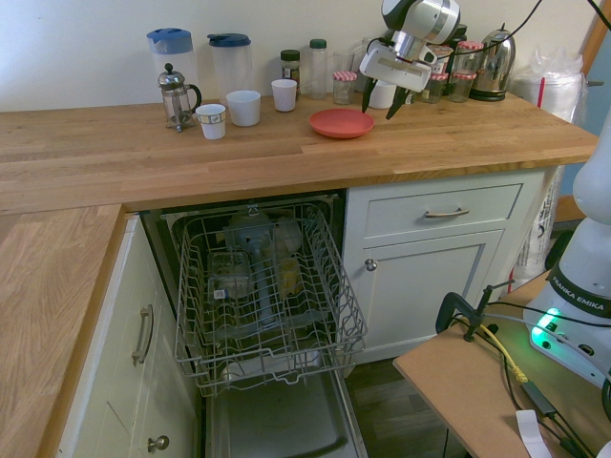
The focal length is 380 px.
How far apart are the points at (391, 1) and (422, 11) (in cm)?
7.0
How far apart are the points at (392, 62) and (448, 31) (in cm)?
16.7
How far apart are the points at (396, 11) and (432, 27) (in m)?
0.09
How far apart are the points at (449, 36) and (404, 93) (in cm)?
21.0
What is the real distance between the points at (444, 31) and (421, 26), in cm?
5.6
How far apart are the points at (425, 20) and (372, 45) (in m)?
0.16
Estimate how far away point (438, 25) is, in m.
0.84
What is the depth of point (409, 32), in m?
0.86
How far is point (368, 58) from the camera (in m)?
0.97
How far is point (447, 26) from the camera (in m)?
0.84
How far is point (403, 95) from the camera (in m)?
1.06
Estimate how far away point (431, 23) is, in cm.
83.4
